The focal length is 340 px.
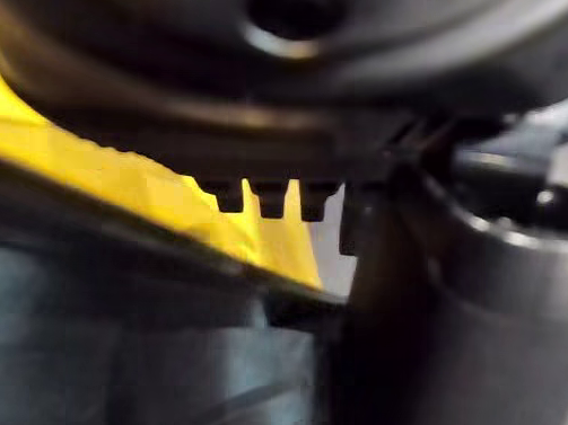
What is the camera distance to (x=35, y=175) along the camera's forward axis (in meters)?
0.07

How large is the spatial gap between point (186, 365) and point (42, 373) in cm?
3.0

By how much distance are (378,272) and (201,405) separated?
5.6 centimetres

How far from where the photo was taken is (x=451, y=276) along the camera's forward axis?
0.155ft

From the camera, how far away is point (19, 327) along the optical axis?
0.06 metres

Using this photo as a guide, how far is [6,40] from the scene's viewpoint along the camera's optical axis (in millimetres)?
46

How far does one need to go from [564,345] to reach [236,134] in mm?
57

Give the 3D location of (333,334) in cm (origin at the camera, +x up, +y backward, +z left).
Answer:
(-3.7, -9.8, -1.5)

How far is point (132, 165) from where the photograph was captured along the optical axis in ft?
0.45

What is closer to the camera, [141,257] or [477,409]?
[477,409]

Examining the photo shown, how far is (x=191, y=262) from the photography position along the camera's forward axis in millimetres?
81

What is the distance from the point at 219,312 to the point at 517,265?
0.07 metres

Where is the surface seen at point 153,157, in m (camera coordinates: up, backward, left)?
(0.010, -0.065, 0.024)

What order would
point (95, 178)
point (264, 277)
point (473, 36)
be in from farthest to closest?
point (95, 178), point (264, 277), point (473, 36)

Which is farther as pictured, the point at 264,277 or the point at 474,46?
the point at 264,277

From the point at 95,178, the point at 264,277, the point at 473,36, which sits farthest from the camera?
the point at 95,178

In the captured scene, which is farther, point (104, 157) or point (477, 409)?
point (104, 157)

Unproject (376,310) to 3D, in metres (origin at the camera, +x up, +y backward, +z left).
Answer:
(-0.019, -0.064, -0.018)

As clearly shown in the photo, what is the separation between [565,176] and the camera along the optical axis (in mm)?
414

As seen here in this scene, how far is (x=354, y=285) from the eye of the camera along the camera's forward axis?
0.07m

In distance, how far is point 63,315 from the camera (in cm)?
6.9

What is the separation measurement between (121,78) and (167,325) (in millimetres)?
58
